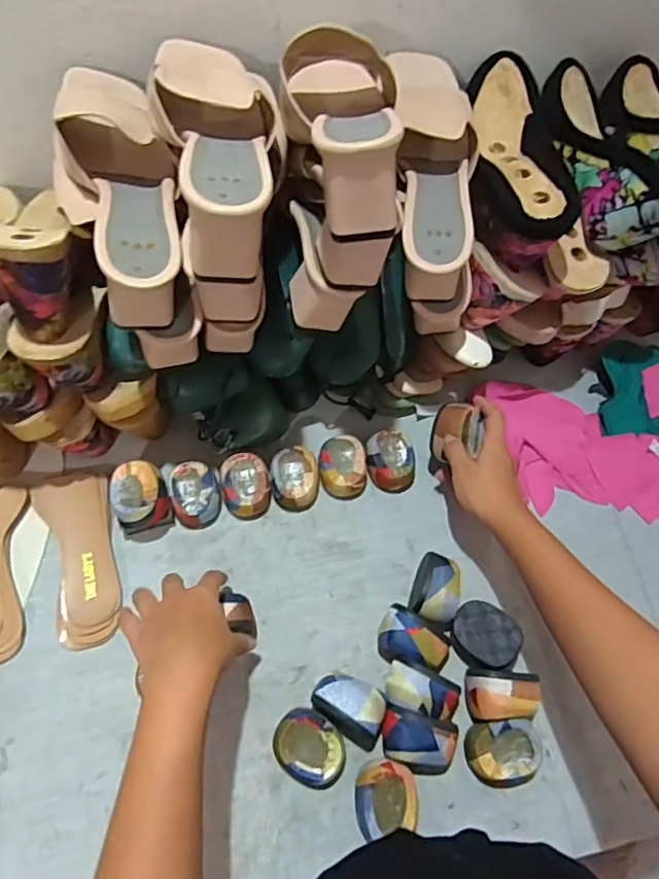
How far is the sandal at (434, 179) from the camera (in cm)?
52.1
